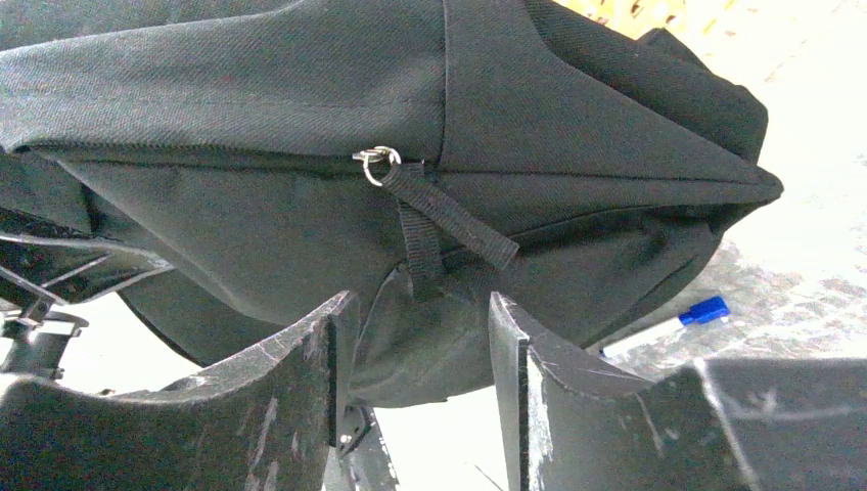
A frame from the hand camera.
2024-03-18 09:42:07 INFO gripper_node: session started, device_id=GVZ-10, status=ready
In which direction and by how much should the end effector translate sideways to align with the blue-capped pen located at (x=666, y=325)? [meters] 0.183 m right
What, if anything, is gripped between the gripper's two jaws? nothing; the jaws are open
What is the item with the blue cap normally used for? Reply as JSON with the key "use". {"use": "writing or marking"}
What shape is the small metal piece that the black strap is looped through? a round ring
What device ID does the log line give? GVZ-10
How much distance separates the camera from the blue-capped pen located at (x=666, y=325)? [meters] 0.348 m
